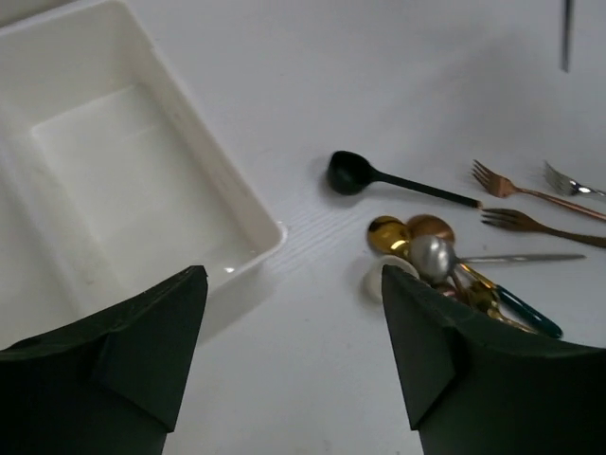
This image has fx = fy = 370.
- the surface at x=116, y=154 depth value: 36.0 centimetres
- the surface at x=459, y=34 camera distance: 47.2 centimetres
- the surface at x=521, y=213 depth (from camera): 40.0 centimetres
- the surface at x=331, y=56 depth: 43.4 centimetres
